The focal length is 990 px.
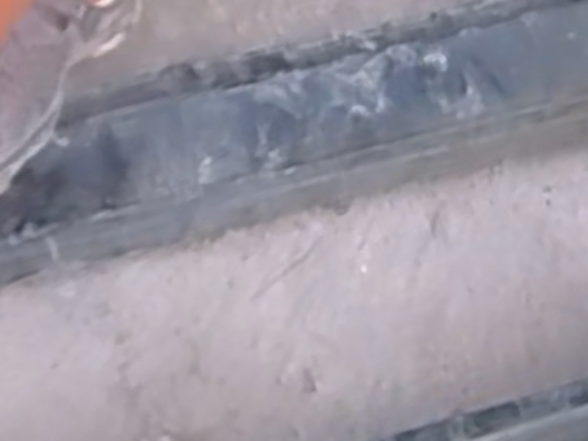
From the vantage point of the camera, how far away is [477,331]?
2.032 ft

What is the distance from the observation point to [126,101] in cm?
63.9

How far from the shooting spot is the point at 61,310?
64.3cm

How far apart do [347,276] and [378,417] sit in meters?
0.094

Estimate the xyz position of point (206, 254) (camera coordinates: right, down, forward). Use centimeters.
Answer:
(-5.4, 2.2, 64.8)

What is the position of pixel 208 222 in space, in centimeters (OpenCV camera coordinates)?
(-5.1, 0.1, 61.7)

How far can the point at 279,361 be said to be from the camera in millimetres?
621

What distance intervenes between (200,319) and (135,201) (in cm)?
8.6

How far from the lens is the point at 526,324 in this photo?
2.026 ft

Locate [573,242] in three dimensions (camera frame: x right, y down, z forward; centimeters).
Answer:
(18.6, 1.5, 64.0)

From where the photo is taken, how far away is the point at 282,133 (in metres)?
0.620

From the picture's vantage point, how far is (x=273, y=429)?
0.605 meters

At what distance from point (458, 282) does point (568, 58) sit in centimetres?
16.2

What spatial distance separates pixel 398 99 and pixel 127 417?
10.01 inches

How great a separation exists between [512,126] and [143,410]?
0.947 feet

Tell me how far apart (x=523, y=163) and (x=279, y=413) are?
0.233 metres

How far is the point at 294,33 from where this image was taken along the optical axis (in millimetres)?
719

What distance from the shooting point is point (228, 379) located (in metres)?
0.619
